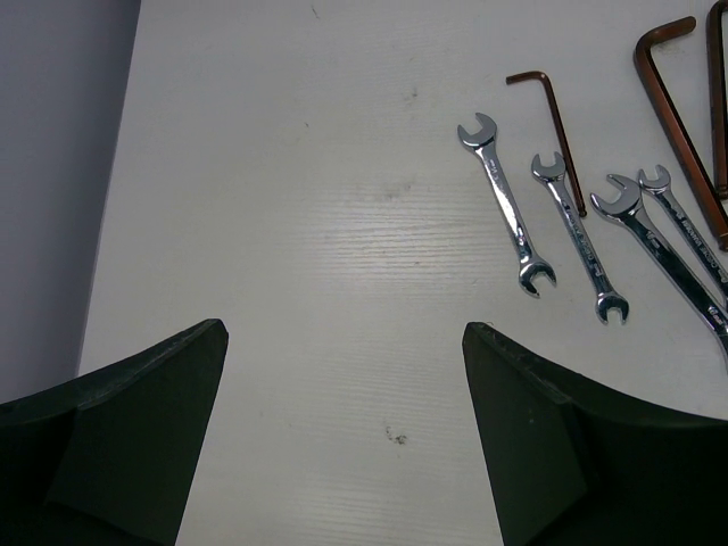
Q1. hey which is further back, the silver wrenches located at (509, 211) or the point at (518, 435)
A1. the silver wrenches located at (509, 211)

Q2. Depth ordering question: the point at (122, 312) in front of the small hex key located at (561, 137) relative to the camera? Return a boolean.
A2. false

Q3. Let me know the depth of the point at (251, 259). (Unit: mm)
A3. 371 mm

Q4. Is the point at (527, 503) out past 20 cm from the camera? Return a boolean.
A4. false

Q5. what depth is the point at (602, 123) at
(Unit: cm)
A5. 33.0 cm

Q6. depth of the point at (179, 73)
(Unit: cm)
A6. 42.9 cm

